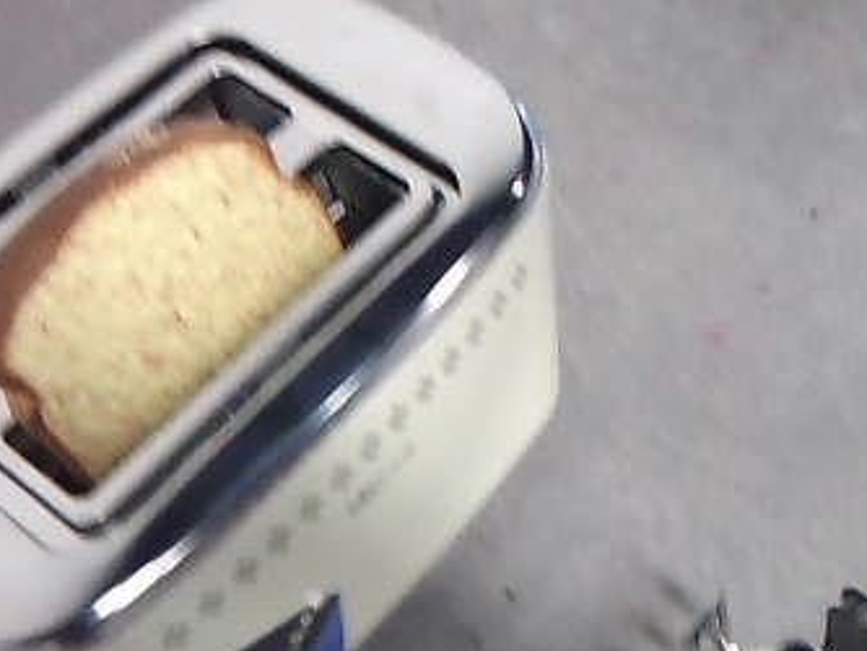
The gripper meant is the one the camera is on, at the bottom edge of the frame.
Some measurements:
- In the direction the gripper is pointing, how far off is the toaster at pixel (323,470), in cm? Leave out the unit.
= 21.4
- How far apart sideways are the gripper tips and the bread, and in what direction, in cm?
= 12.5 to the left
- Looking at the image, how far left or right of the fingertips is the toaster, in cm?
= 8.1 to the left
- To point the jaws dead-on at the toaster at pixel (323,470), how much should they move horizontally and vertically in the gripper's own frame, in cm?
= 8.1 to the left and 7.6 down
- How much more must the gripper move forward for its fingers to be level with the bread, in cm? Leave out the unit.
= 20.9
